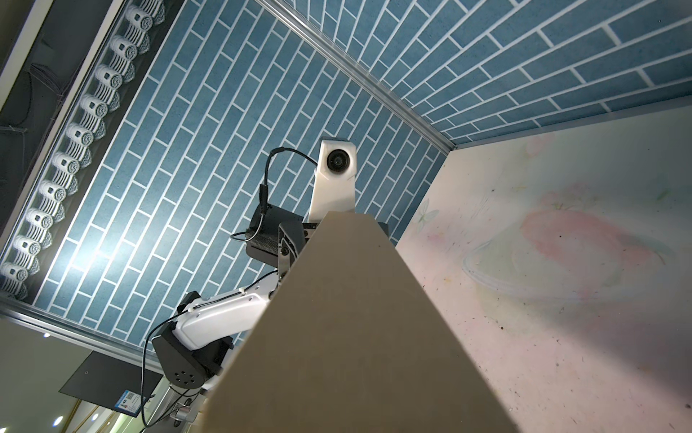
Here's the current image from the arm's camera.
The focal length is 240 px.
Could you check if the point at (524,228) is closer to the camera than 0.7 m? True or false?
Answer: true
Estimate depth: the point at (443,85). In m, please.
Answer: 0.587 m
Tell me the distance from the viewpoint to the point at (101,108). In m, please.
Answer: 0.614 m
